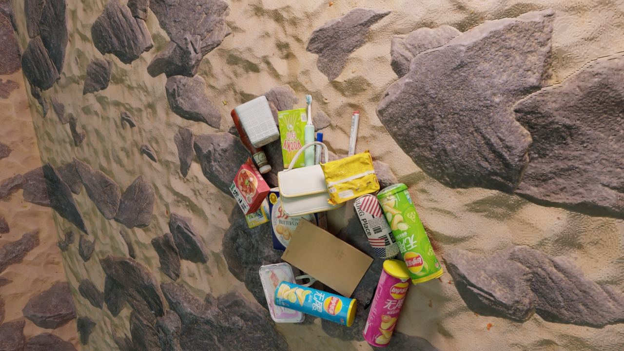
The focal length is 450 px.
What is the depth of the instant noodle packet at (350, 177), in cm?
106.1
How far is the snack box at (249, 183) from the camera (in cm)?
129.0
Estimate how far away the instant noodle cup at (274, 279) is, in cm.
130.3
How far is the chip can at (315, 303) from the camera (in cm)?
118.0
